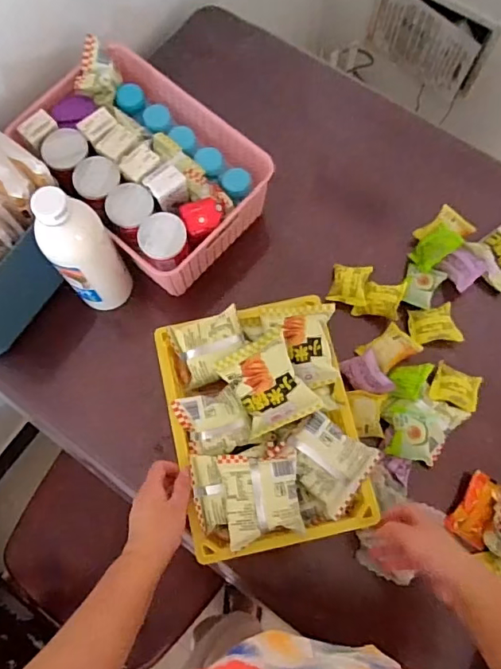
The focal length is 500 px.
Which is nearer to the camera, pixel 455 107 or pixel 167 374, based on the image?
pixel 167 374

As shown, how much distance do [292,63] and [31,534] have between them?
1.02 m

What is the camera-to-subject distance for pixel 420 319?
2.397 feet

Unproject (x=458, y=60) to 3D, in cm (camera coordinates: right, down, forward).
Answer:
(51.4, -67.3, 129.6)

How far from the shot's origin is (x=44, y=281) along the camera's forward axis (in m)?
0.77

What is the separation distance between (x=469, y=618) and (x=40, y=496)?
0.84m

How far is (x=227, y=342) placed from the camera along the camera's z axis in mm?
622

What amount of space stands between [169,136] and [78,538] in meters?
0.79

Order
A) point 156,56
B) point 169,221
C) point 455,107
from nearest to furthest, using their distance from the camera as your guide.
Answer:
point 169,221 → point 156,56 → point 455,107

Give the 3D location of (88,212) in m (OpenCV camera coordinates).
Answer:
(-0.196, -0.147, 0.607)

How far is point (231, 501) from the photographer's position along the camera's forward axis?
562 mm

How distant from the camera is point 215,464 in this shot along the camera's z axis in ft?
1.91

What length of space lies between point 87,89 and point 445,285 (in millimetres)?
600

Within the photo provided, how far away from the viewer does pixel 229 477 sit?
1.863 feet

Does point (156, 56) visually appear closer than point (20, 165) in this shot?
No

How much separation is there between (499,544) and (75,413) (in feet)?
2.01

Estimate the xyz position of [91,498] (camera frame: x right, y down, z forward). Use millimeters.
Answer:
(-333, 343, 1014)

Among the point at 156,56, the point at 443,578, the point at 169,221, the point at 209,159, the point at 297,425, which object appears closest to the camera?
the point at 443,578

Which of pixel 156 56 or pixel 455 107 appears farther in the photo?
pixel 455 107

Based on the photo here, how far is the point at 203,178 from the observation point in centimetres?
71.7

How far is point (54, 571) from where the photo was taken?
965mm

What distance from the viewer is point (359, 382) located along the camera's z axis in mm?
703

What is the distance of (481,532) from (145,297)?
0.58m
